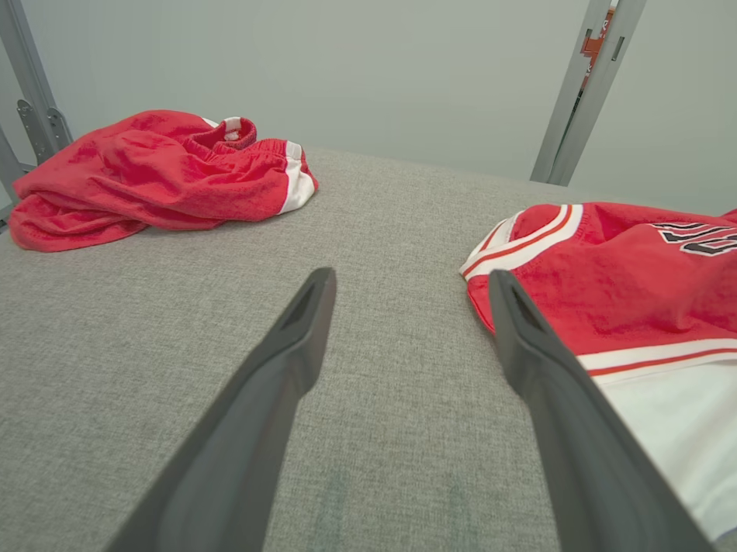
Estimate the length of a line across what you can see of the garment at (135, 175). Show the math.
Actual size ≈ 22.0 cm
Endpoints: (18, 193), (302, 151)
Size in pixels = √((302 − 18)² + (193 − 151)²) = 287 px
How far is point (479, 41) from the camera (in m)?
0.594
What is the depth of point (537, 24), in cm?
57.0
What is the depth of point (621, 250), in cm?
23.1
